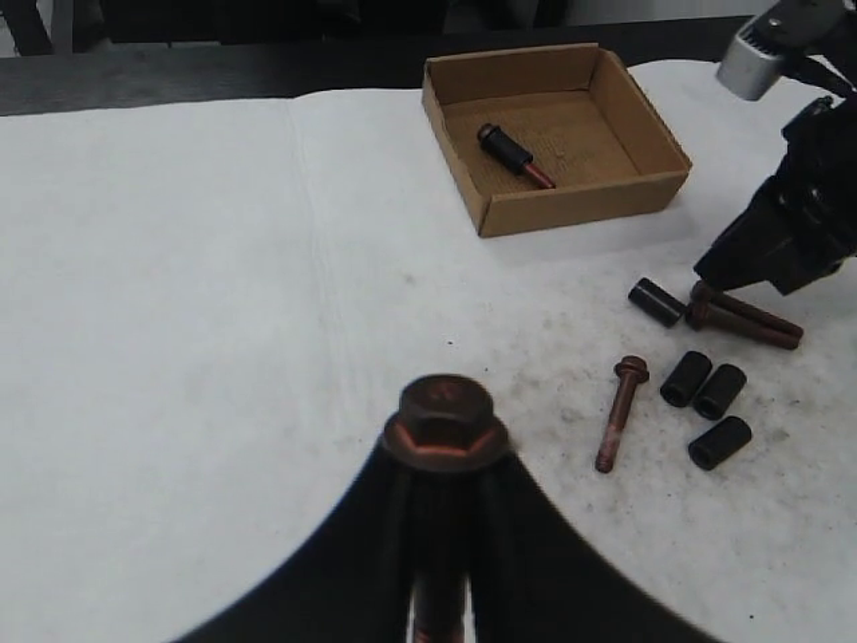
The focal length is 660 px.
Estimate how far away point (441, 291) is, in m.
0.432
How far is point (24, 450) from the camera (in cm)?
34.1
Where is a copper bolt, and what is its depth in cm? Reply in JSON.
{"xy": [632, 371], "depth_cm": 40.0}
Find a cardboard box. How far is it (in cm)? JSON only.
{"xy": [567, 101], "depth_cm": 56.5}
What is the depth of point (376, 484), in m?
0.094
